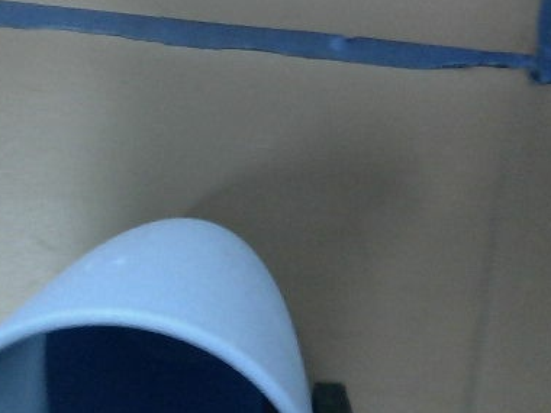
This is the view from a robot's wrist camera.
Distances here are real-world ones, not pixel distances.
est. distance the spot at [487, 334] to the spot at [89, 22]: 19.1 cm
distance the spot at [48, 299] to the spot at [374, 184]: 14.1 cm
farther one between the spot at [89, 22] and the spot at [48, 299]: The spot at [89, 22]
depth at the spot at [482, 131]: 25.3 cm
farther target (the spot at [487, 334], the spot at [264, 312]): The spot at [487, 334]
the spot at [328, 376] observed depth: 26.1 cm
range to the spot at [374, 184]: 25.4 cm
